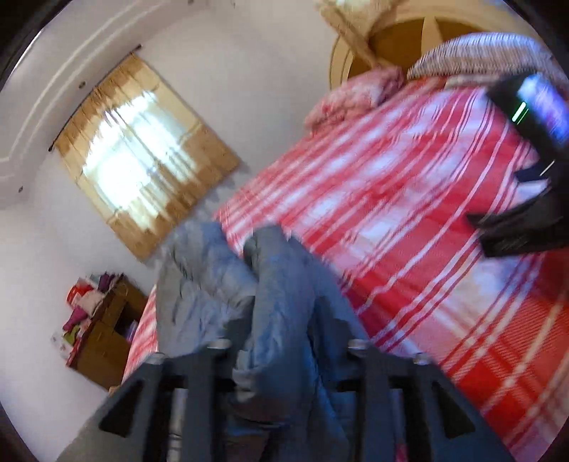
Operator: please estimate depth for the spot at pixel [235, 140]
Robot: about 2.00 m
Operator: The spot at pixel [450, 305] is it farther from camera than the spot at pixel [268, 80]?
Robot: no
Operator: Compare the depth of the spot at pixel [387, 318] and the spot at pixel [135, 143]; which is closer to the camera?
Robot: the spot at pixel [387, 318]
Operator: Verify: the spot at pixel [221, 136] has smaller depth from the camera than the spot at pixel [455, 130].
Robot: no
